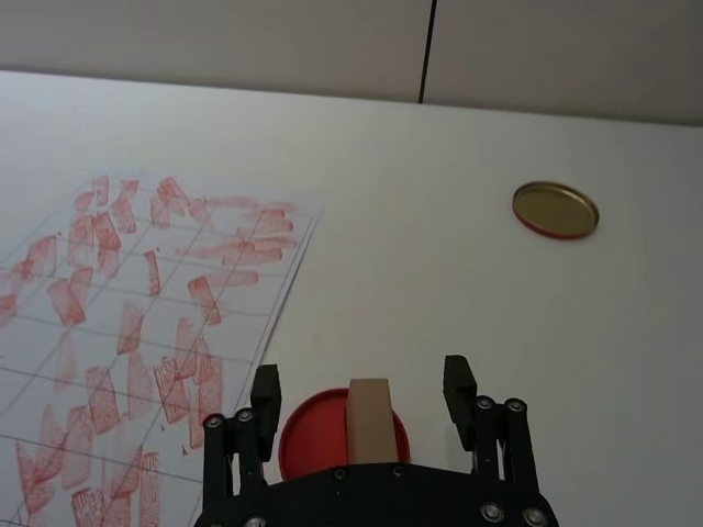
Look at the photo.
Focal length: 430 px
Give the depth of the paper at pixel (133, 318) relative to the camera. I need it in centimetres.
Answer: 27.1cm
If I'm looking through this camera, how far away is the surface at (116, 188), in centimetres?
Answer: 34.4cm
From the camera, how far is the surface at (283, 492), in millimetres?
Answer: 107mm
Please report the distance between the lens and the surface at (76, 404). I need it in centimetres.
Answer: 23.7cm
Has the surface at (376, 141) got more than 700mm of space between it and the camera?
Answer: no
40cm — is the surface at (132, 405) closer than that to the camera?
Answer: yes
